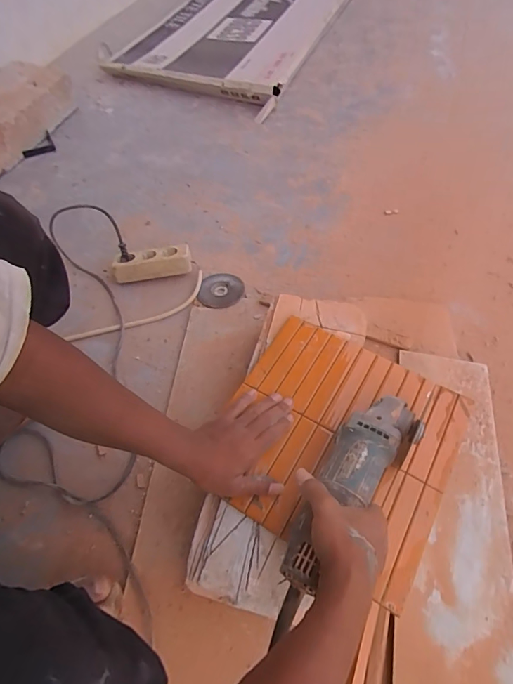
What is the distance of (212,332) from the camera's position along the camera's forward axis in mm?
762

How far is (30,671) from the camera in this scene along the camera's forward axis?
0.696 ft

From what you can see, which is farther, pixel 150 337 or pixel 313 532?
pixel 150 337

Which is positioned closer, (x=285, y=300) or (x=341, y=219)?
(x=285, y=300)

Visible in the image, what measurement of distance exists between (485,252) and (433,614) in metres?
0.731

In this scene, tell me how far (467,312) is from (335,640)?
0.687 metres

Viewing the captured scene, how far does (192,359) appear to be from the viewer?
0.731 m

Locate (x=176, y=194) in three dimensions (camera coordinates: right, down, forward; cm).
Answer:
(-20.4, -37.9, 101.8)

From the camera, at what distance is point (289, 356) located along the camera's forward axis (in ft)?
1.994

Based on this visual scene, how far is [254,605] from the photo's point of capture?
1.442ft

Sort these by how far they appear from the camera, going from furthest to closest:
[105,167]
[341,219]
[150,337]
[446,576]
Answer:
[105,167]
[341,219]
[150,337]
[446,576]

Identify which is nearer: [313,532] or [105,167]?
[313,532]

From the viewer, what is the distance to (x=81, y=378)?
383 millimetres

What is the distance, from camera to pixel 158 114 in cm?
126.2

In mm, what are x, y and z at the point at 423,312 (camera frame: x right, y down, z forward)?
(334, -60, 795)

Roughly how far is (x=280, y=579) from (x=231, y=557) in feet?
0.198

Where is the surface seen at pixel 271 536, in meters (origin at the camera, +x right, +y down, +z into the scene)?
(0.018, 0.234, 0.478)

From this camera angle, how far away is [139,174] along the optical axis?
1068 mm

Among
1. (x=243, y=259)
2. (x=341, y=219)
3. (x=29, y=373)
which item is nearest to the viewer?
(x=29, y=373)

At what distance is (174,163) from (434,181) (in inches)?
27.20

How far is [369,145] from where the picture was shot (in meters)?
1.115

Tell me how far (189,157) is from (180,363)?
67.4cm

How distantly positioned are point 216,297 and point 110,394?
1.462 ft
